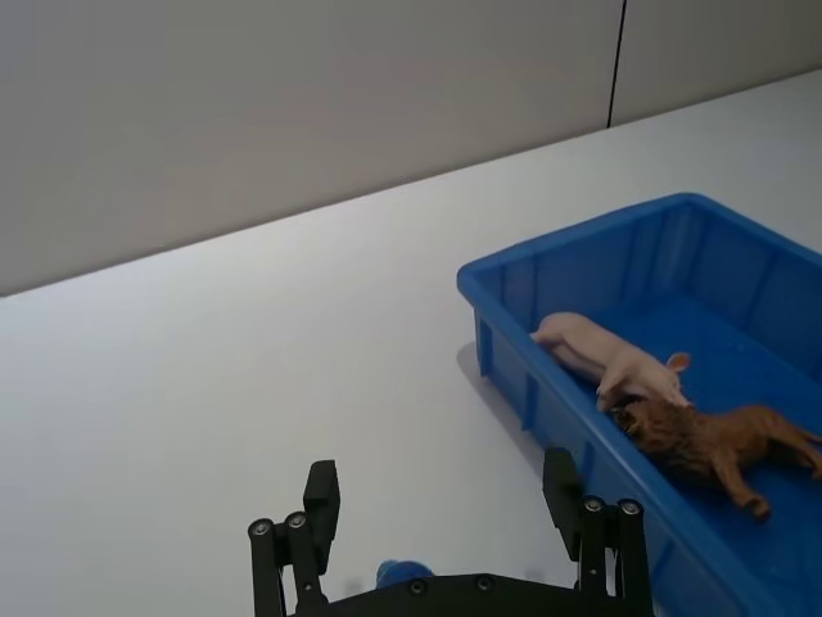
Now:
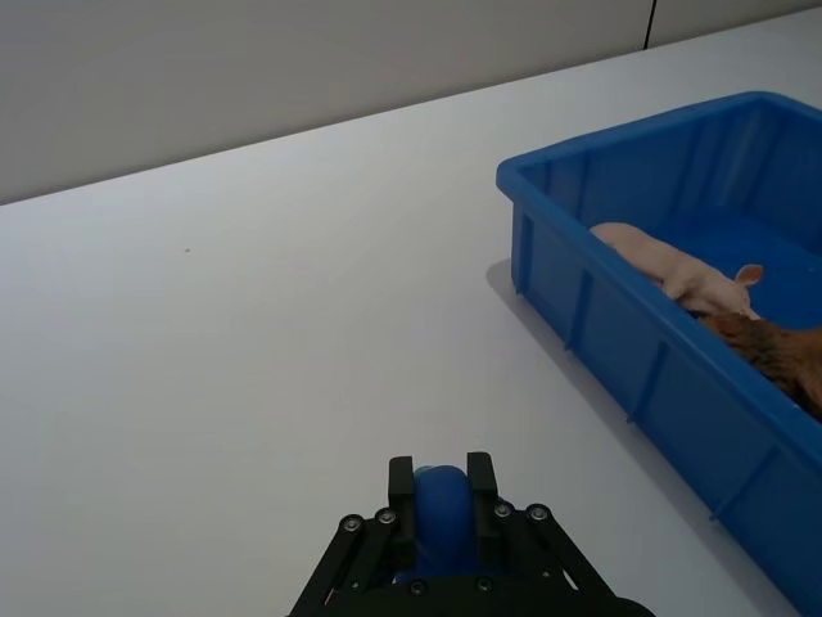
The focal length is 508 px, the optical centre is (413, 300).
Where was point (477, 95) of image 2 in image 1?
[453, 175]
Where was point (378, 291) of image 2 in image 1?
[358, 374]
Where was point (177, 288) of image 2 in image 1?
[178, 374]
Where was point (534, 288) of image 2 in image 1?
[496, 372]
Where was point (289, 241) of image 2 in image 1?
[279, 325]
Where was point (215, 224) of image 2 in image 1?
[212, 309]
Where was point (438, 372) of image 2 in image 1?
[410, 452]
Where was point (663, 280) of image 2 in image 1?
[605, 367]
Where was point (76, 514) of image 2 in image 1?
[85, 596]
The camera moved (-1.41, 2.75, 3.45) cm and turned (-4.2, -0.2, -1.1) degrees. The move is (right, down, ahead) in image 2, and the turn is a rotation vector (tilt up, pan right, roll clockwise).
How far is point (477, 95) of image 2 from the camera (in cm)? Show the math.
Match in image 1: (453, 175)
Lens distortion: small
Corrected for the turn = (453, 175) rotated by (4.2, 0.2, 1.1) degrees = (458, 136)
Shift in y = 136 - 95 = 41 px
Pixels from centre = 136 - 300 = -164 px
Depth = (focal length * move down - pixels from centre * move ahead) / shift = (508 * 2.75 - (-164) * 3.45) / 41 = (1397 - (-565.8)) / 41 = 1962.8 / 41 = 47.9 cm
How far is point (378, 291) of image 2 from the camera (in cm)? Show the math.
Match in image 1: (358, 374)
Lens distortion: small
Corrected for the turn = (358, 374) rotated by (4.2, 0.2, 1.1) degrees = (359, 335)
Shift in y = 335 - 291 = 44 px
Pixels from centre = 335 - 300 = 35 px
Depth = (focal length * move down - pixels from centre * move ahead) / shift = (508 * 2.75 - 35 * 3.45) / 44 = (1397 - 120.75) / 44 = 1276.25 / 44 = 29.0 cm
